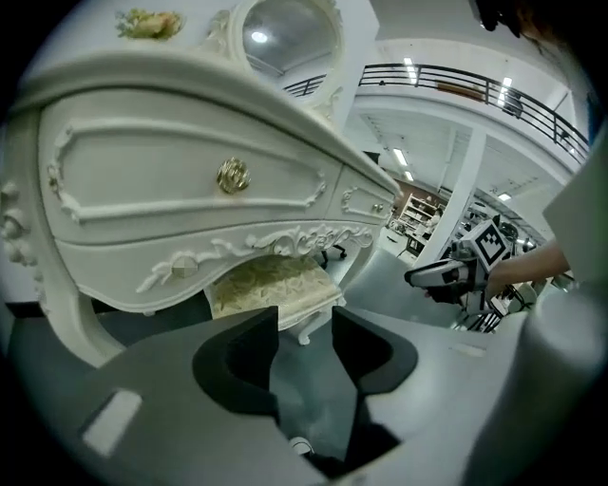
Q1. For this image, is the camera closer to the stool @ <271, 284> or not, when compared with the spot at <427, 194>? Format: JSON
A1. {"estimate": true}

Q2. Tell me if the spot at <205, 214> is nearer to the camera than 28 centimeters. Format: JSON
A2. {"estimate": true}

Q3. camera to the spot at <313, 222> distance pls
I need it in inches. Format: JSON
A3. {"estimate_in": 10.7}

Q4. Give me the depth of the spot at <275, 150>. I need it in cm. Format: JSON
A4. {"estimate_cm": 13.8}

